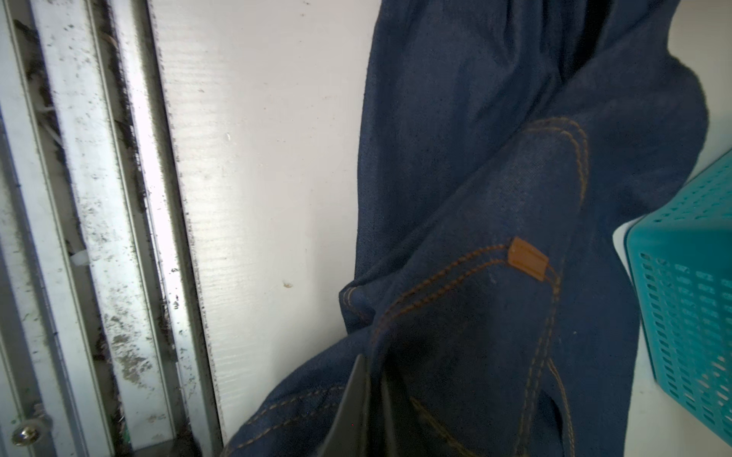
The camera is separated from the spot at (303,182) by 15.9 centimeters.
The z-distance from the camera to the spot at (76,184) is 12.8 centimeters.
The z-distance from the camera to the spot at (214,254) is 14.9 centimeters.
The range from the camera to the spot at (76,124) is 12.6 centimeters.
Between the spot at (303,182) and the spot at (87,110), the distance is 10.7 centimeters.
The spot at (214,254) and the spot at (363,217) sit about 9.0 centimeters from each other.
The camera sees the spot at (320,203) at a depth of 16.2 centimeters.
